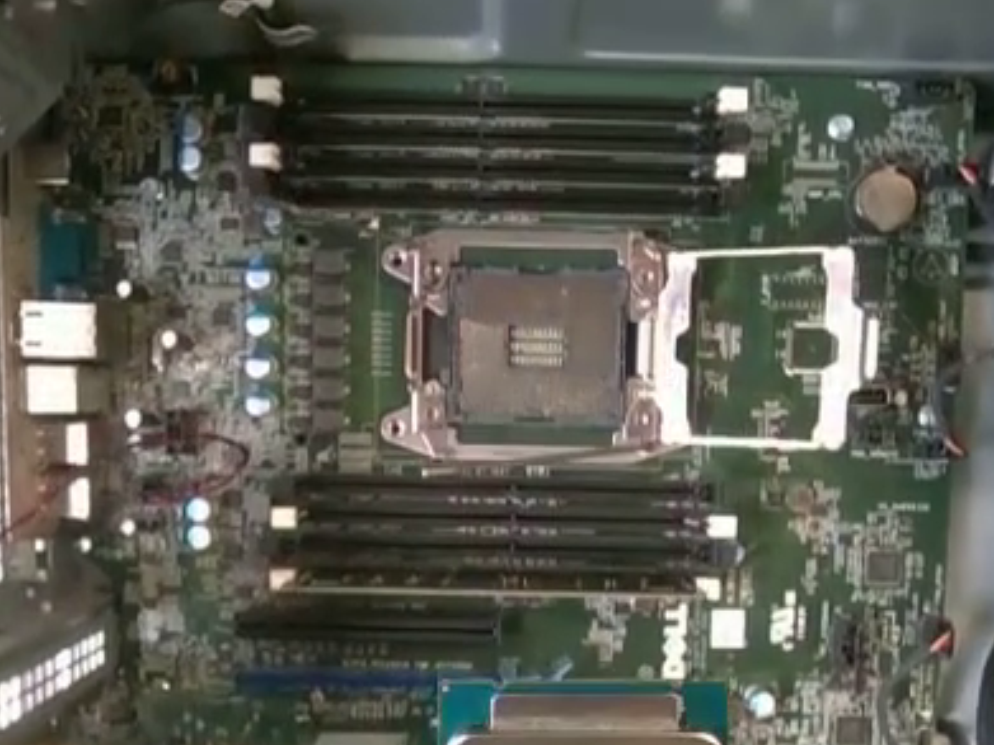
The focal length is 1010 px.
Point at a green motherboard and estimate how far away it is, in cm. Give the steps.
Location: (331, 237)
Edges: (108, 471), (946, 471)
Size in pixels = 946 - 108 = 838 px
Real size ≈ 28.7 cm
Distance = focal length * real size / size in pixels = 1010 * 28.7 / 838 = 34.6 cm
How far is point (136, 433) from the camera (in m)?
0.338
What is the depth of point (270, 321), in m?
0.335
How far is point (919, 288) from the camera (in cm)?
33.9
